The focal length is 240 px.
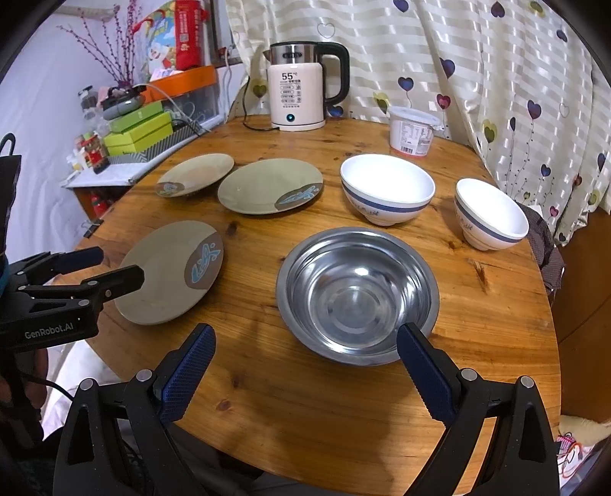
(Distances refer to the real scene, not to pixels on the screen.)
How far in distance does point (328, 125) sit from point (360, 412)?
0.623 meters

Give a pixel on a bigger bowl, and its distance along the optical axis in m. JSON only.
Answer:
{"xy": [388, 189], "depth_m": 0.272}

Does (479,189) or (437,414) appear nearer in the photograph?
(437,414)

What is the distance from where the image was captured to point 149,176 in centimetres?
42.4

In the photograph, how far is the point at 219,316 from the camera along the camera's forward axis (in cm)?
20.4

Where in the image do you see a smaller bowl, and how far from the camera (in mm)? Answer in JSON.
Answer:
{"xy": [491, 214], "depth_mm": 243}

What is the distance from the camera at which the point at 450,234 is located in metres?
0.264

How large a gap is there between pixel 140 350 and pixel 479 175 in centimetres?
64.8

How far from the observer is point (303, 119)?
499 mm

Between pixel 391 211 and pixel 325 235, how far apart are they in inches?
2.90

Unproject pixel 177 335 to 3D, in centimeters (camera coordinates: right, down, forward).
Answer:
(-12.1, 7.2, 19.1)

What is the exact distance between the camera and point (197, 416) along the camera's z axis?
14.2cm

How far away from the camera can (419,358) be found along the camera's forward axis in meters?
0.083

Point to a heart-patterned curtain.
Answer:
(497, 76)

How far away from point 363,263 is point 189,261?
189mm

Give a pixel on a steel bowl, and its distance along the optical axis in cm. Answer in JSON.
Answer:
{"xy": [357, 290], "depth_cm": 21.3}

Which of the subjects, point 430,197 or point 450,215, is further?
point 450,215

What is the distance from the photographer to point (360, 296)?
20.9cm

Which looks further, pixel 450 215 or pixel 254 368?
pixel 450 215

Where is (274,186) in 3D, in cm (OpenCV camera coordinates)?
(-4.5, -10.6, 32.9)

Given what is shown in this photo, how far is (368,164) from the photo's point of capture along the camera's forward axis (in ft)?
0.890
